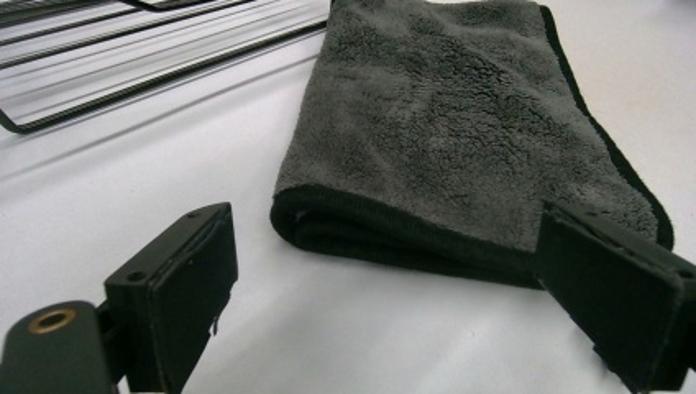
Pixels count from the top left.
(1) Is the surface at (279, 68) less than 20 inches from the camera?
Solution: yes
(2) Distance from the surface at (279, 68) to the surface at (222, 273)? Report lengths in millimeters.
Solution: Estimated: 164 millimeters.
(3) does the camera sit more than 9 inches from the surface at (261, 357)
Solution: no
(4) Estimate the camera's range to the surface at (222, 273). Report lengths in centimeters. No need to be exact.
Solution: I'd estimate 8 centimeters.
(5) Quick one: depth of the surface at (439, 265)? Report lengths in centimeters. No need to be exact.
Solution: Estimated at 14 centimeters.
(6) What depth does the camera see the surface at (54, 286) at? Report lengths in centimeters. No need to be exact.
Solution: Its depth is about 13 centimeters.
